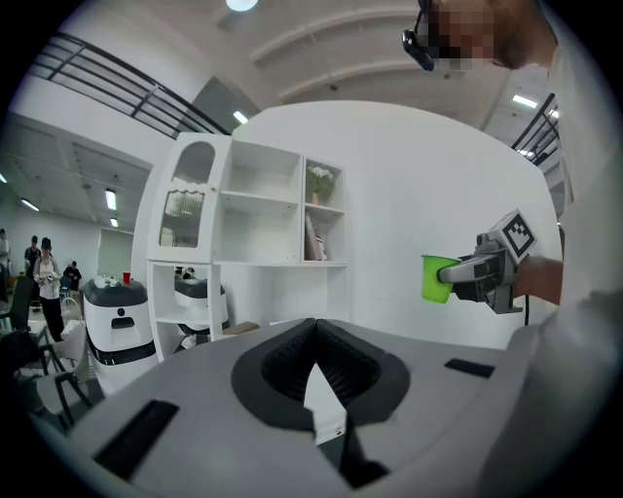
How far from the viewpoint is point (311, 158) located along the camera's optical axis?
0.803m

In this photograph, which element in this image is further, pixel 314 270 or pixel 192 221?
pixel 314 270

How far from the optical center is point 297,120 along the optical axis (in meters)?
1.362

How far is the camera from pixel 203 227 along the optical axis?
1.755ft

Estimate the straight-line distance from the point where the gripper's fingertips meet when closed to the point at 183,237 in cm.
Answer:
68.5

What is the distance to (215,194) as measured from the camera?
0.563m

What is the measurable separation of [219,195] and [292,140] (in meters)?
1.189

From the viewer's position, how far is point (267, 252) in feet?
2.912

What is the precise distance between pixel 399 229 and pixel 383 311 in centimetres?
54.1

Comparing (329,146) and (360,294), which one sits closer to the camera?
(360,294)

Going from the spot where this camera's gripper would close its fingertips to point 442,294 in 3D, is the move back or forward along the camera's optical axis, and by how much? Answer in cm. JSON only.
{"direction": "forward", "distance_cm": 8.0}

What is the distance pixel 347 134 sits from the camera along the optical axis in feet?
3.448

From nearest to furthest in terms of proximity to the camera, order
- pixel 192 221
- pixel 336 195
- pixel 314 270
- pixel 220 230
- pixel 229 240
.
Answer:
pixel 192 221 < pixel 220 230 < pixel 229 240 < pixel 336 195 < pixel 314 270

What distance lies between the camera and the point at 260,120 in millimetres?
1763

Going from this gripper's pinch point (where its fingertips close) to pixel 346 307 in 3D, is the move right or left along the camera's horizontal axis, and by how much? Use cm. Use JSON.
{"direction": "right", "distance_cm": 19.0}

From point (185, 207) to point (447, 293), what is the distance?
880 millimetres

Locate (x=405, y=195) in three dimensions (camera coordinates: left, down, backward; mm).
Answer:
(-593, -332, -826)

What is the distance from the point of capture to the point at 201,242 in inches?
20.65

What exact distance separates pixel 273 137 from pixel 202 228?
5.253 feet

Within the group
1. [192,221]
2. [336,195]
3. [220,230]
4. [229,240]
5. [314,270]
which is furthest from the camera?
[314,270]

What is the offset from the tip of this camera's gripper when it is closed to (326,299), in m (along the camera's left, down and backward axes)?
(-0.092, 0.334, -0.934)

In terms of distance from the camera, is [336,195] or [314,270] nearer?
[336,195]

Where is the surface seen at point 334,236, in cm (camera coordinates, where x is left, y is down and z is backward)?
(-13.9, -6.4, -94.5)

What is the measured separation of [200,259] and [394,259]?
1.030 meters

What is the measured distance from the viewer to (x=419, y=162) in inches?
30.54

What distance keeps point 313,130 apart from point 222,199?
1.169 meters

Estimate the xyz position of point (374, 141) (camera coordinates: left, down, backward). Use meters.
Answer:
(-0.467, -0.805, -0.935)
